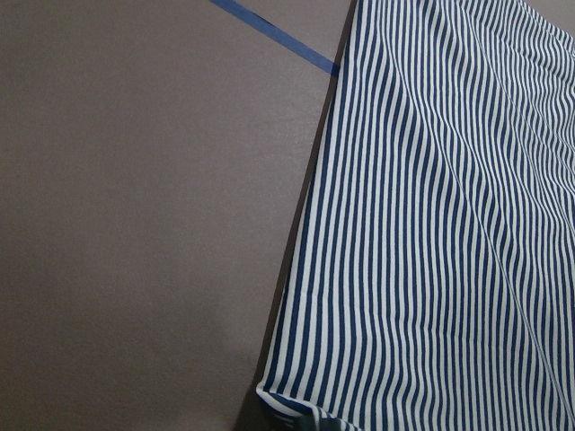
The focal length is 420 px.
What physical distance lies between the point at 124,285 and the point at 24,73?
10.0 centimetres

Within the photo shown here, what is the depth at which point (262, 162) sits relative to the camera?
21.8 cm

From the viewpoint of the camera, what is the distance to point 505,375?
0.254 m

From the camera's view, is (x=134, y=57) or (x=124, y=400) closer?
(x=124, y=400)

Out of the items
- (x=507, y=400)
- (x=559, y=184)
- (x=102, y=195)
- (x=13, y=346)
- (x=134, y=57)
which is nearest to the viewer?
(x=13, y=346)

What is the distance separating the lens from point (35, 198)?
0.165m

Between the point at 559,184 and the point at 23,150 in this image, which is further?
the point at 559,184

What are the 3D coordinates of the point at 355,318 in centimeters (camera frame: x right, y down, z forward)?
(3.4, 5.1, 21.3)

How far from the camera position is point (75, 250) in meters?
0.167

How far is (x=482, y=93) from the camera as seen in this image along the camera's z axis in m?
0.328

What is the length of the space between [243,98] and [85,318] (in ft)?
0.434

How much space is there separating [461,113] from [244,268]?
0.211 meters

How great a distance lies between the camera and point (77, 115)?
18.1cm

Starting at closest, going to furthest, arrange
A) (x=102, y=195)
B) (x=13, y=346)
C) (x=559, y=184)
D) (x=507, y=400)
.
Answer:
(x=13, y=346), (x=102, y=195), (x=507, y=400), (x=559, y=184)

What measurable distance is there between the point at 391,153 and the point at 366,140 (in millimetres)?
20

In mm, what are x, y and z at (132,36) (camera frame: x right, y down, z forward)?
(-76, -89, 204)

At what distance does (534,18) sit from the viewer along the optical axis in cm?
40.5

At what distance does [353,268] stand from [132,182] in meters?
0.118

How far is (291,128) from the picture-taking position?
0.765 ft

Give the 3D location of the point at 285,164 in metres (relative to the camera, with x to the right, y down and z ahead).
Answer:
(-0.001, -0.029, 0.224)

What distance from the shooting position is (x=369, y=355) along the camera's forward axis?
0.690 feet

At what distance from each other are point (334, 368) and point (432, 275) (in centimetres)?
8.9

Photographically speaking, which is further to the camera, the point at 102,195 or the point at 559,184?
the point at 559,184
